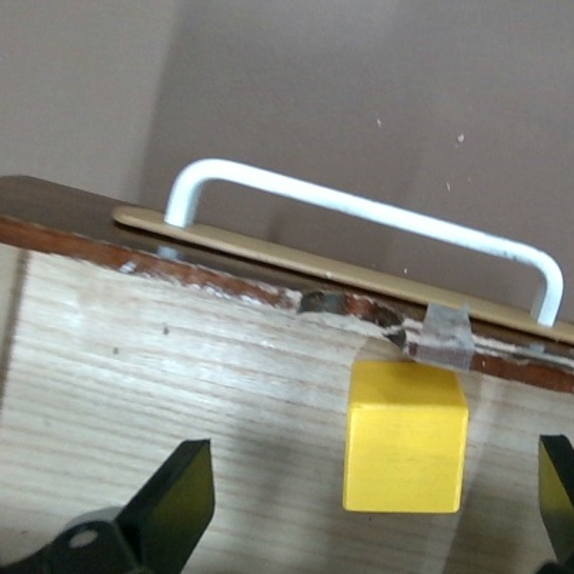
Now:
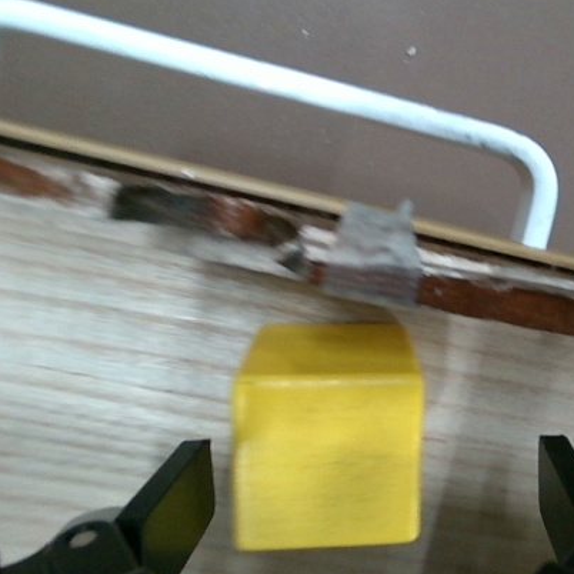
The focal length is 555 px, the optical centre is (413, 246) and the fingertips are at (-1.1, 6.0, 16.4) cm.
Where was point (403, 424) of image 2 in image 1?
[454, 438]
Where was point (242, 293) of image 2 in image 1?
[342, 338]
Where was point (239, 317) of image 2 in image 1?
[338, 354]
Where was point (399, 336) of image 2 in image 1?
[449, 374]
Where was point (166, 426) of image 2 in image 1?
[284, 425]
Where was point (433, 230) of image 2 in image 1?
[480, 314]
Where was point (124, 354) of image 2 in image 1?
[261, 375]
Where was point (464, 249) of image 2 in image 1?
[499, 328]
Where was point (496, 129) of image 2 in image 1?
[524, 248]
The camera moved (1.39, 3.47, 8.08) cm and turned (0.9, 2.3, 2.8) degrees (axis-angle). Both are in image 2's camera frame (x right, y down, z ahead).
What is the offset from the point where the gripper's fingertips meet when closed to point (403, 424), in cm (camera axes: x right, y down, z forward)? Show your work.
Same point in image 1: (454, 438)
Lens distortion: small
Without the rotation = (454, 438) rotated by (-0.9, -2.3, -2.8) degrees = (441, 446)
Shift in x = 441 - 403 = 38 px
Pixels from centre = 441 - 413 = 28 px
Depth = (focal length · move right - pixels from centre · move ahead) / shift = (555 · 1.39 - 28 · 8.08) / 38 = (771.45 - 226.24) / 38 = 545.21 / 38 = 14.3 cm
Right of the camera = (x - centre x) · depth / focal length = (403 - 413) · 14.3 / 555 = -0.3 cm
Down from the camera = (y - centre y) · depth / focal length = (424 - 246) · 14.3 / 555 = 4.6 cm
From the fingertips = (right, down, depth) - fingertips = (-0.3, 4.6, 14.3) - (-1.1, 6.0, 16.4) = (0.8, -1.4, -2.1) cm
Between the fingers? maybe
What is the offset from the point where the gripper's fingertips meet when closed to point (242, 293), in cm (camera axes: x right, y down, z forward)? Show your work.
Same point in image 1: (342, 338)
Lens distortion: small
Without the rotation = (342, 338) rotated by (-0.9, -2.3, -2.8) degrees = (324, 351)
Shift in x = 324 - 242 = 82 px
Pixels from centre = 324 - 413 = -89 px
Depth = (focal length · move right - pixels from centre · move ahead) / shift = (555 · 1.39 - (-89) · 8.08) / 82 = (771.45 - (-719.12)) / 82 = 1490.57 / 82 = 18.2 cm
Right of the camera = (x - centre x) · depth / focal length = (242 - 413) · 18.2 / 555 = -5.6 cm
Down from the camera = (y - centre y) · depth / focal length = (293 - 246) · 18.2 / 555 = 1.5 cm
From the fingertips = (right, down, depth) - fingertips = (-5.6, 1.5, 18.2) - (-1.1, 6.0, 16.4) = (-4.5, -4.5, 1.8) cm
Between the fingers? no
